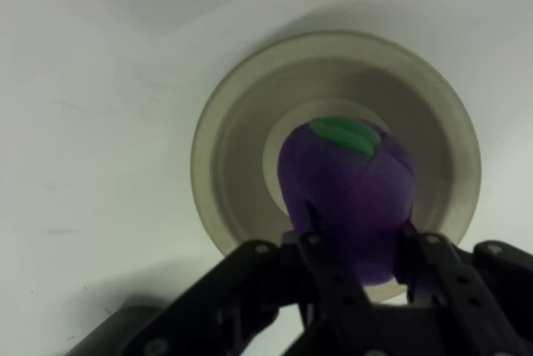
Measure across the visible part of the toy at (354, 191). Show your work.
Physical size: about 6.2 cm
Opposite edges: (288, 137), (399, 228)
Size in pixels = sqrt((399 - 288)^2 + (228 - 137)^2) = 144 px
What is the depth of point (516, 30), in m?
0.192
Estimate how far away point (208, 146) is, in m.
0.216
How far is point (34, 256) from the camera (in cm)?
31.6
